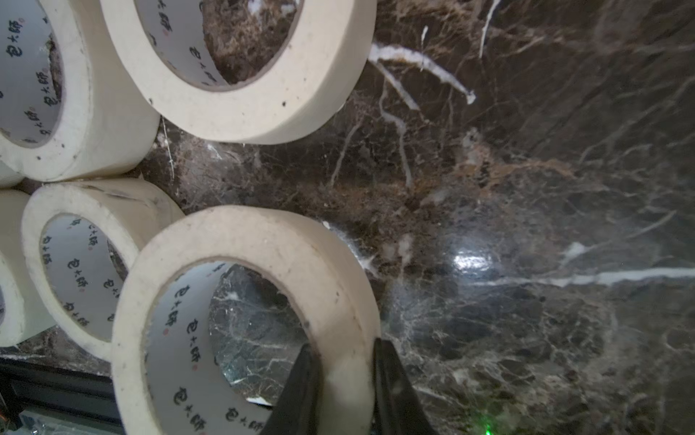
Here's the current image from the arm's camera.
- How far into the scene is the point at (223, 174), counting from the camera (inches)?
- About 6.0 in from the camera.
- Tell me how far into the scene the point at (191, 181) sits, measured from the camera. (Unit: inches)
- The camera is 6.3 in from the point at (191, 181).
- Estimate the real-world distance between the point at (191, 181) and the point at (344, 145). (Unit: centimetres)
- Close to 10.6 cm.
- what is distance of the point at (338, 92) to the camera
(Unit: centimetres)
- The point at (338, 92) sits about 10.9 cm away.
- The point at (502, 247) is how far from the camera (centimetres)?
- Looks like 12.2 cm.
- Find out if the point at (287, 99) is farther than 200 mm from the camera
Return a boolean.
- false
